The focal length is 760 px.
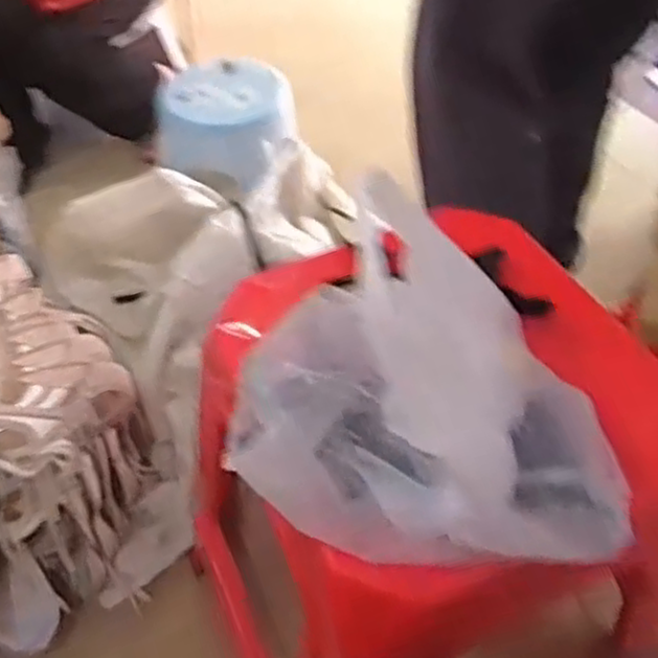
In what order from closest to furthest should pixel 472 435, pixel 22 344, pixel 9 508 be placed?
pixel 472 435 < pixel 9 508 < pixel 22 344

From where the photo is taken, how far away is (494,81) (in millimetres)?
894

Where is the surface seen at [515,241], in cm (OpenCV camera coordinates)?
(15.2, -7.9, 68.0)

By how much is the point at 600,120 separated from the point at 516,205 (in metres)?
0.236

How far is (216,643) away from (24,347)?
17.64 inches

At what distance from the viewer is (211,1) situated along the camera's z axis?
2540mm

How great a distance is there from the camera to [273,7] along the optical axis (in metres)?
2.550

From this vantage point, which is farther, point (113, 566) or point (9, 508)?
point (113, 566)

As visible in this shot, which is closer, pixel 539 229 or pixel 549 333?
pixel 549 333

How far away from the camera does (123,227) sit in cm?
117.2

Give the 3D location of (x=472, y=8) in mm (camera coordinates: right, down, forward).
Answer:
(150, -347, 818)

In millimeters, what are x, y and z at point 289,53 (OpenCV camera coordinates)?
(-149, -985, 2623)

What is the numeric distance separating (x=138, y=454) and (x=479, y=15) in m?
0.711

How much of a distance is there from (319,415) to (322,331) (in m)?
0.054

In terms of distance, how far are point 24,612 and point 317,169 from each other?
803 millimetres

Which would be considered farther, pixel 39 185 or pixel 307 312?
pixel 39 185

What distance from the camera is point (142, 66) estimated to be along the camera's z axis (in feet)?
4.833

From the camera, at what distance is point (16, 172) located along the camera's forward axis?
52.62 inches

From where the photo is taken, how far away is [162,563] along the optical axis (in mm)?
1012

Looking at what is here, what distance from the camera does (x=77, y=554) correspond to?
930mm

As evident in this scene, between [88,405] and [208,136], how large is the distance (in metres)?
0.690

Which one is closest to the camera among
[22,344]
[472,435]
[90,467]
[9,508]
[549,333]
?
[472,435]

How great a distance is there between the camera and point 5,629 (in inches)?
34.09
